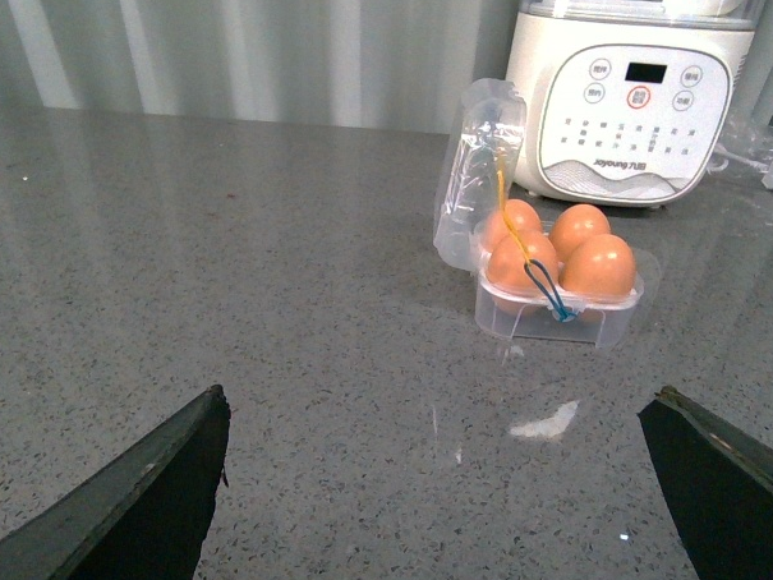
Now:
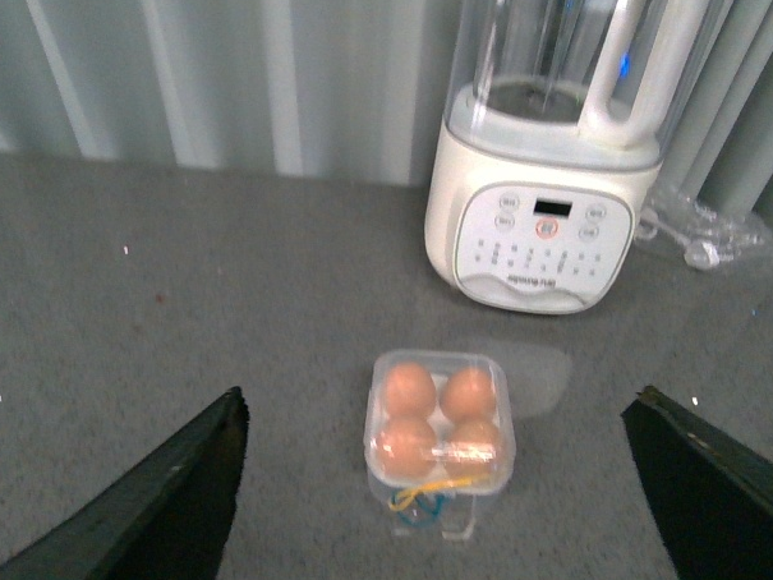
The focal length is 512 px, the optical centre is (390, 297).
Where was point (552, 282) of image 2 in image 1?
[642, 165]
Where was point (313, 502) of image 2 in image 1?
[419, 334]
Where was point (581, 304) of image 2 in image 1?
[673, 191]
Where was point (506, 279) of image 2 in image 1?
[593, 163]
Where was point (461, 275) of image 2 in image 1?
[545, 163]
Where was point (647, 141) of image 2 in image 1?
[738, 9]
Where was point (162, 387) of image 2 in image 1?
[243, 252]
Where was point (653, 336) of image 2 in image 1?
[750, 232]
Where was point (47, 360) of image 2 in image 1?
[123, 233]
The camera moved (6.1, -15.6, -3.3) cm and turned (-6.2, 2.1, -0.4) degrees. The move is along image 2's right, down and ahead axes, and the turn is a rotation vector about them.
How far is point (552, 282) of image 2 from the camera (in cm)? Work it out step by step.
In image 1: (642, 165)
Lens distortion: small
Corrected for the turn = (642, 165) rotated by (6.2, -2.1, 0.4) degrees = (628, 109)
Disparity in y = 109 - 282 = -173 px
Pixels from centre = 109 - 297 = -188 px
Depth = (focal length × move down - pixels from centre × move ahead) / disparity = (512 × (-15.6) - (-188) × (-3.3)) / (-173) = (-7987.2 - 620.4) / (-173) = -8607.6 / (-173) = 49.8 cm
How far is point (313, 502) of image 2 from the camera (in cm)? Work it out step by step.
In image 1: (419, 334)
Lens distortion: small
Corrected for the turn = (419, 334) rotated by (6.2, -2.1, 0.4) degrees = (400, 279)
Disparity in y = 279 - 502 = -223 px
Pixels from centre = 279 - 297 = -18 px
Depth = (focal length × move down - pixels from centre × move ahead) / disparity = (512 × (-15.6) - (-18) × (-3.3)) / (-223) = (-7987.2 - 59.4) / (-223) = -8046.6 / (-223) = 36.1 cm
